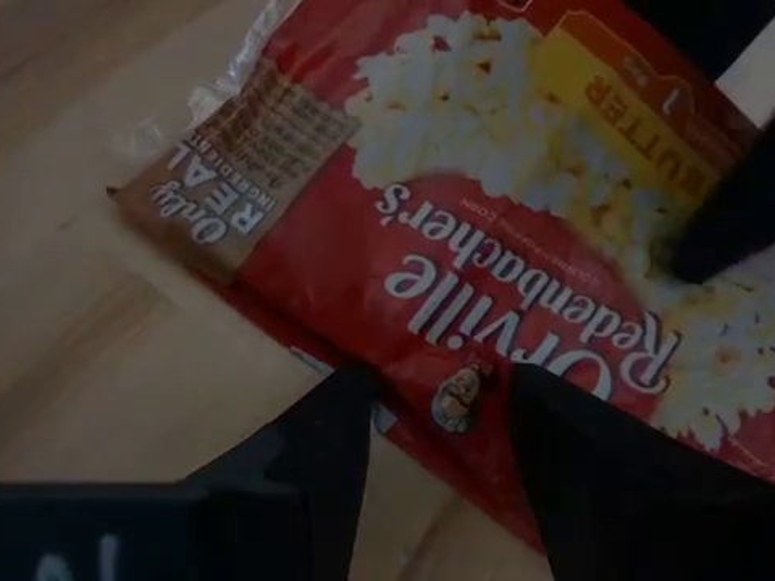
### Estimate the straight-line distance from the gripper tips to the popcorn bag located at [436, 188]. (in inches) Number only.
1.6

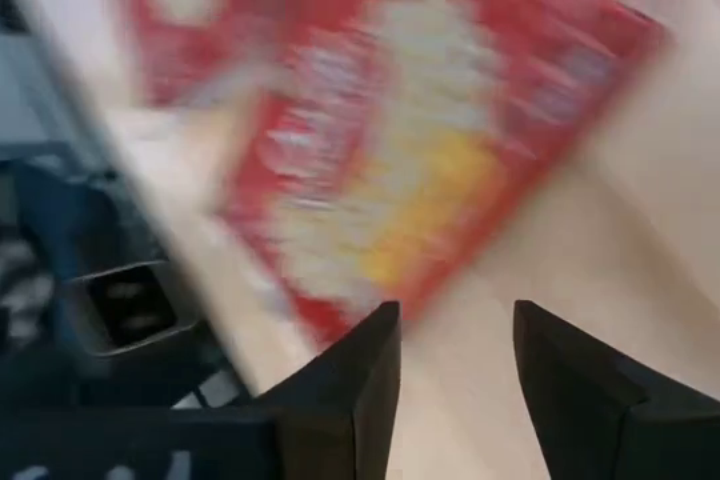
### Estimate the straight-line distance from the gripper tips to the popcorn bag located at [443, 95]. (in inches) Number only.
2.5

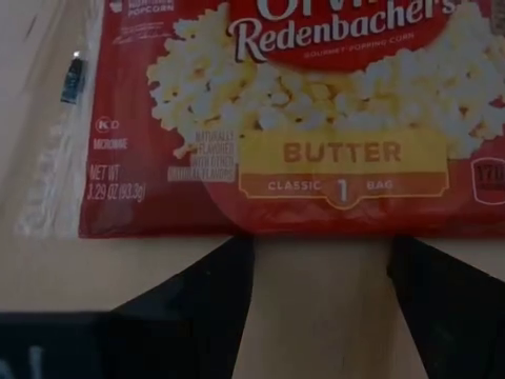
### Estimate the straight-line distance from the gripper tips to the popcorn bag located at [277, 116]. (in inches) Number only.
1.8

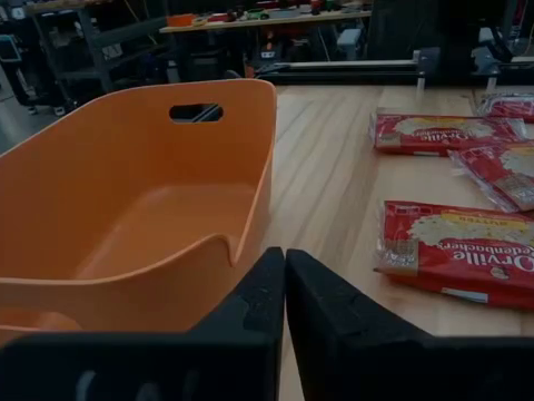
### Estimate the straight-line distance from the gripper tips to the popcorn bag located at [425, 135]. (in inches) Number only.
15.8

